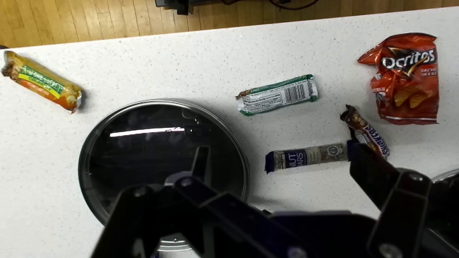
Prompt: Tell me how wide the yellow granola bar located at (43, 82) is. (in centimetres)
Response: 4.3

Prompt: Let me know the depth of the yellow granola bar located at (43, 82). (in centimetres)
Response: 41.2

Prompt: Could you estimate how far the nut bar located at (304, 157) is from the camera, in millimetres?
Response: 461

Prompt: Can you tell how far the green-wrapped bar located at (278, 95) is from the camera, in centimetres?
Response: 42.2

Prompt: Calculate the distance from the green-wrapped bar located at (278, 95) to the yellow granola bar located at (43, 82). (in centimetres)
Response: 37.1

